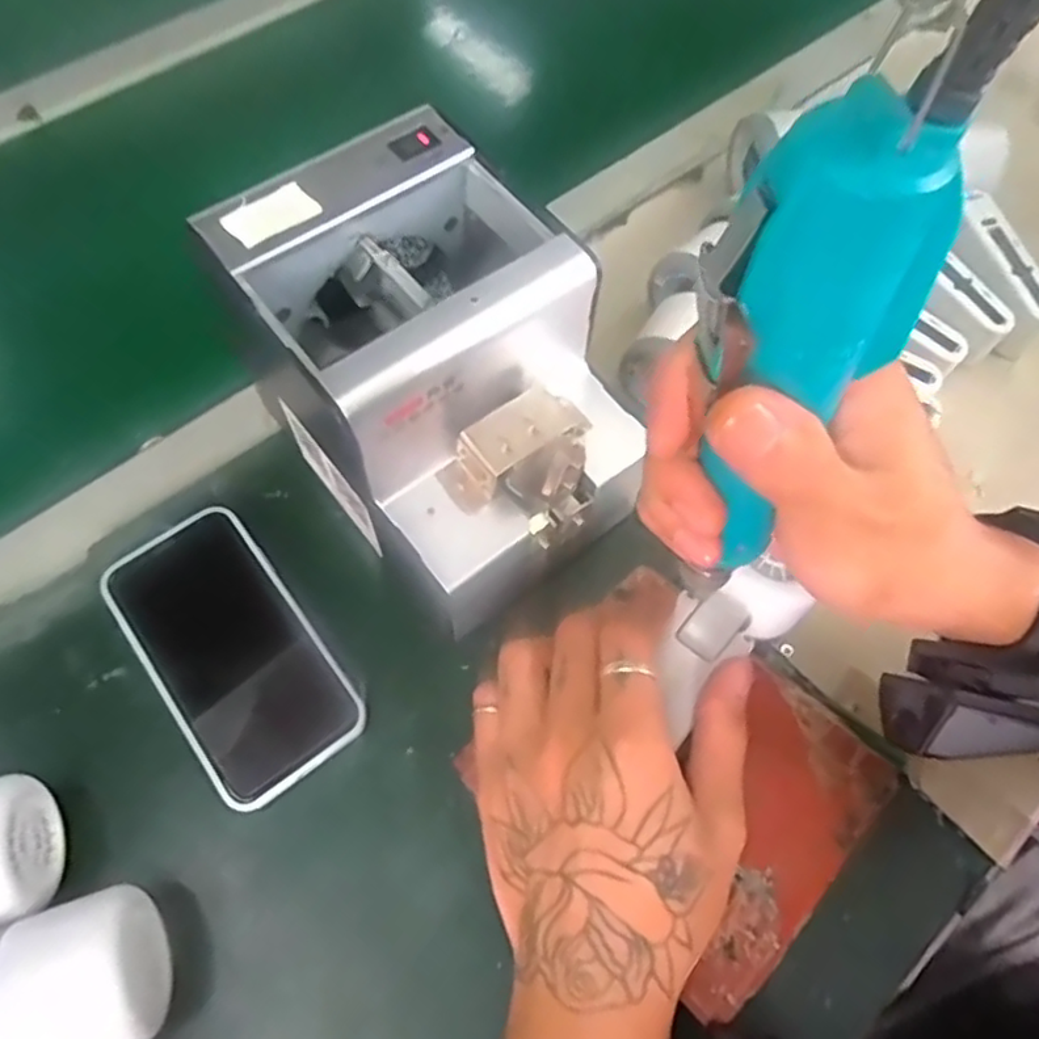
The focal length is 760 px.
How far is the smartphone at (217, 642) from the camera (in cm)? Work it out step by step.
Edge pixels: (158, 536), (309, 774)
True size across the line of sight ≈ 14.0 cm
Size in pixels = √((309 − 158)² + (774 − 536)²) = 282 px
Depth = focal length × true size ÷ size in pixels = 760 × 14.0 ÷ 282 = 37.7 cm
